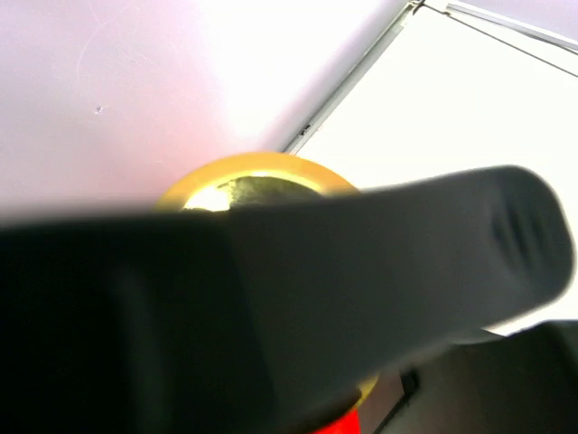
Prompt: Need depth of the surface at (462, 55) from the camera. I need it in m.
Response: 0.430 meters.

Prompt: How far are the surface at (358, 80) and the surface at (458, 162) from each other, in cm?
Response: 16.0 centimeters.

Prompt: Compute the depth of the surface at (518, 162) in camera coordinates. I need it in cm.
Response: 38.0 centimeters.

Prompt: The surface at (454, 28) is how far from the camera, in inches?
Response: 17.5 inches.

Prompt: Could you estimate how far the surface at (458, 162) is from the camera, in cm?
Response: 38.9 centimeters.

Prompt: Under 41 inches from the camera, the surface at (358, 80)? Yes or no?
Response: Yes.

